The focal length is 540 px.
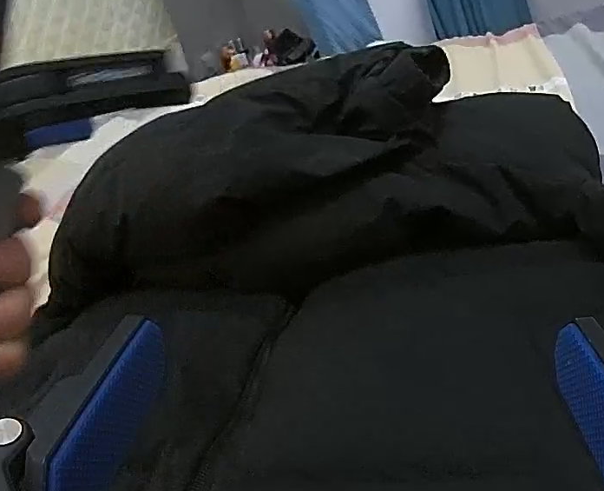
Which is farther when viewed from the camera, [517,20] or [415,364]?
[517,20]

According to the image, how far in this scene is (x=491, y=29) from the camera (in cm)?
198.1

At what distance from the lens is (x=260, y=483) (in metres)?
0.23

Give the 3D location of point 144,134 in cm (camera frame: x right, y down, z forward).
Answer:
(-13.6, -9.1, 43.4)

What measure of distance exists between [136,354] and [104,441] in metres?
0.02

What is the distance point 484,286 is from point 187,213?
0.670 feet

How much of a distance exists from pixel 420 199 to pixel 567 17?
0.71 metres

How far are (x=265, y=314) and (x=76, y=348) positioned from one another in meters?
0.17

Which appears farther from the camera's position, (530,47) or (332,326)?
(530,47)

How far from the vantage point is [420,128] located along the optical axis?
13.82 inches

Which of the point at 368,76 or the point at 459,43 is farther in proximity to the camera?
the point at 459,43

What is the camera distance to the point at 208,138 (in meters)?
0.38

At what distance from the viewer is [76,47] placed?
41.43 inches

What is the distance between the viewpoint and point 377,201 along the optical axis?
340 mm

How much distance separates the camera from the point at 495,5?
192.2cm

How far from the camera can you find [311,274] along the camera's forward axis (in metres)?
0.37

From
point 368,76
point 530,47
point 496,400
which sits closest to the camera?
point 496,400

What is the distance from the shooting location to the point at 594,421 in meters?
0.09

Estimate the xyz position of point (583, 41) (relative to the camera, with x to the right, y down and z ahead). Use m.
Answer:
(0.426, -0.301, 0.682)

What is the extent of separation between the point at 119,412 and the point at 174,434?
0.620 feet

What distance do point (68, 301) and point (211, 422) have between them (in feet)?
0.82

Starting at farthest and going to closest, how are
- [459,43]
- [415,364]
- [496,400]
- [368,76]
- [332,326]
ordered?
1. [459,43]
2. [368,76]
3. [332,326]
4. [415,364]
5. [496,400]

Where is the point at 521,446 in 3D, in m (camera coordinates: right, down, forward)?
(0.089, 0.087, 0.199)
